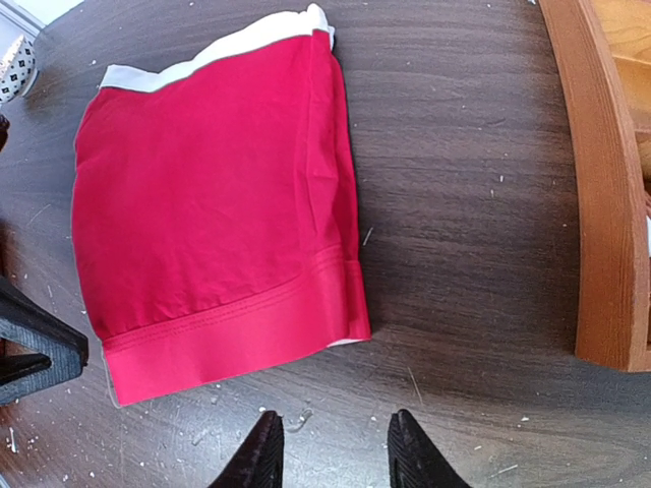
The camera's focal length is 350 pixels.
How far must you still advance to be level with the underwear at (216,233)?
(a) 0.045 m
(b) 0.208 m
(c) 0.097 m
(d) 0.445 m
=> c
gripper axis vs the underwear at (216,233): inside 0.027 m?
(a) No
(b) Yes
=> a
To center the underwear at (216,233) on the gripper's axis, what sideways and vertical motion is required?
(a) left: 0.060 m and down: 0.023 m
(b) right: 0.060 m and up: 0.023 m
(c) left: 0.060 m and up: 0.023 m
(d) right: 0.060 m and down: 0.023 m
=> c
